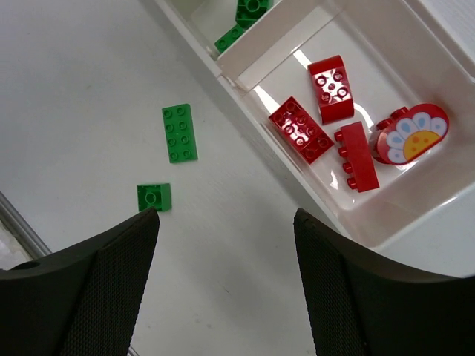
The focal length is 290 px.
- Left or right: which way must the jaws travel to line up with the green brick near column 177, row 116?
- left
- Is the red lego near column 329, row 76 to the gripper's left or to its right?
- right
- How far ahead of the fingertips is the green lego near column 156, row 196, measured along the gripper's pointing direction? No need to be exact.
- about 0.11 m
- How far does the hand have to reach forward to get level with the red lego near column 329, row 76? No need to be exact.
- about 0.17 m
- Horizontal alignment with the green lego near column 156, row 196 requires moving which way, left or right?
- left
